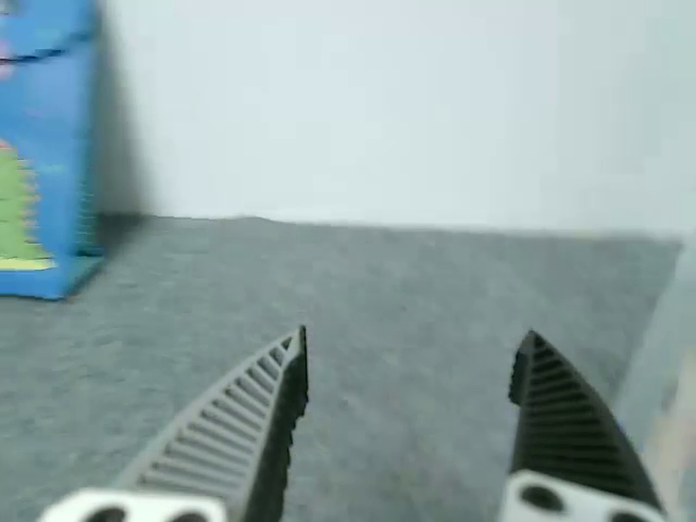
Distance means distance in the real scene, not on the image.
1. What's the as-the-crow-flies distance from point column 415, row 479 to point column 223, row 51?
15in
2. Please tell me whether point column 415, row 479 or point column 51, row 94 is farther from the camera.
Point column 51, row 94
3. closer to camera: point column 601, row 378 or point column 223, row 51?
Point column 601, row 378
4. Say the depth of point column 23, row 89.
16in
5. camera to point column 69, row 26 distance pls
16in
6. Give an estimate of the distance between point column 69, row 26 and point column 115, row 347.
10in
